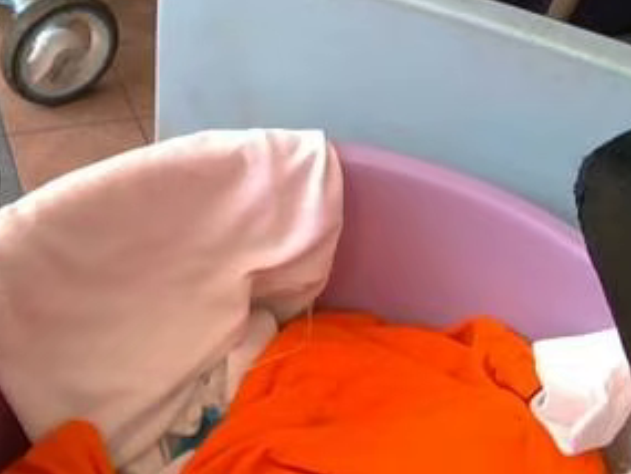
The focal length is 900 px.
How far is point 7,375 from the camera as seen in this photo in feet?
1.16

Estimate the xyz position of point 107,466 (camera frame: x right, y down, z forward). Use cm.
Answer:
(-8.3, 9.0, 36.3)

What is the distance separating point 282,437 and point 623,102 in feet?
0.68

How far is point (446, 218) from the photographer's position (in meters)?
0.42

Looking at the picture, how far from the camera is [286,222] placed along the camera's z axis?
0.40 m

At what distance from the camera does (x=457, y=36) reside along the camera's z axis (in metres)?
0.41

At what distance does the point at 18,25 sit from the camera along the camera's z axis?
1.13 metres

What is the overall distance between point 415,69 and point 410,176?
0.176ft

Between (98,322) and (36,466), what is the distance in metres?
0.06

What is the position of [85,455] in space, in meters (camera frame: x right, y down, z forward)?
(-0.092, 0.086, 0.362)

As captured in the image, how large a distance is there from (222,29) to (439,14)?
109 mm

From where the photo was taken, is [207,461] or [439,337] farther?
[439,337]

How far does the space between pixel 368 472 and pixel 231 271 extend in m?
0.10

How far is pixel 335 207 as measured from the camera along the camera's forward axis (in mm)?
406

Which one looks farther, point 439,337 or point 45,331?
point 439,337

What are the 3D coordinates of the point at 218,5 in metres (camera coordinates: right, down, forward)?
(-0.049, -0.116, 0.438)

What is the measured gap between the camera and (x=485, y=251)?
42.2 cm

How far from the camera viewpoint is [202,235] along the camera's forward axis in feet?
1.31

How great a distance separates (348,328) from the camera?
444 mm
